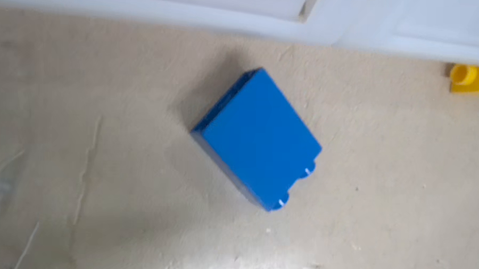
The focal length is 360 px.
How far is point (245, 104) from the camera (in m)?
0.124
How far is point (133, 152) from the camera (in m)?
0.129
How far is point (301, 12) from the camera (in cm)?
10.3
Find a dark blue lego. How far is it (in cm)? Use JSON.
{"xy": [262, 144], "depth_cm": 12.9}
